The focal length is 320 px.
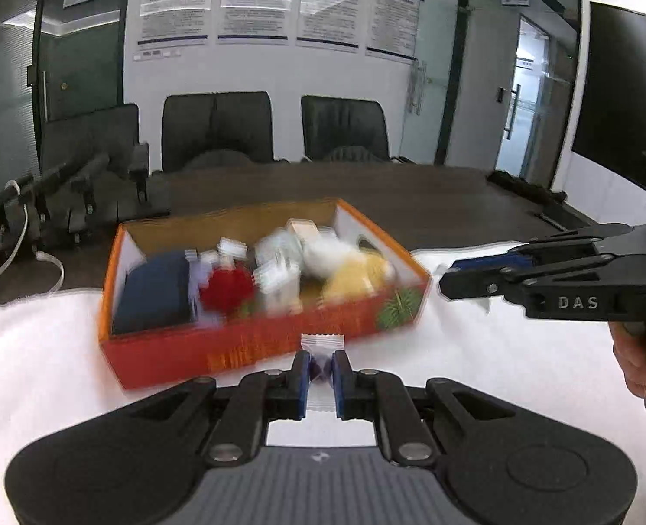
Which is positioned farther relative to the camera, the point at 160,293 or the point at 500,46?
the point at 500,46

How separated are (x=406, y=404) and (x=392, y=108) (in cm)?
336.8

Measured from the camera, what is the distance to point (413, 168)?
1045 mm

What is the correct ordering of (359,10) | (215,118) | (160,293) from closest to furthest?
(160,293), (215,118), (359,10)

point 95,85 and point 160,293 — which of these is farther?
point 95,85

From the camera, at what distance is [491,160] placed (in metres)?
3.687

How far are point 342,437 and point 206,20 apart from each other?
293.0 cm

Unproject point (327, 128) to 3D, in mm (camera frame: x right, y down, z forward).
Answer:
(24, -680, 1537)

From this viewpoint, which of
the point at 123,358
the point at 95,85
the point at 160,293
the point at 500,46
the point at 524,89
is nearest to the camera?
the point at 123,358

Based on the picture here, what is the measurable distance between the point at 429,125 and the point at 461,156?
64.0cm

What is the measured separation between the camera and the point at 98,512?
0.102 ft

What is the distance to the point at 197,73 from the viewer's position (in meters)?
2.216

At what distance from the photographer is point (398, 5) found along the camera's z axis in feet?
7.698

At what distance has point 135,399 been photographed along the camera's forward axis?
23.5cm

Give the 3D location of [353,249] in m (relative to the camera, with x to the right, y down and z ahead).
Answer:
(0.037, -0.016, 0.391)

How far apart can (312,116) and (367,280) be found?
1.364 metres

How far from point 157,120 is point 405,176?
2344 millimetres

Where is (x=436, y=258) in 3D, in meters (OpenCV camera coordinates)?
(0.183, -0.008, 0.504)

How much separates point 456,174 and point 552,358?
88.9cm

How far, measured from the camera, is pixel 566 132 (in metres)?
1.881

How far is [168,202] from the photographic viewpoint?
0.522m

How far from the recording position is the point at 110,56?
1837 mm

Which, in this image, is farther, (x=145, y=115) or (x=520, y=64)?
(x=520, y=64)
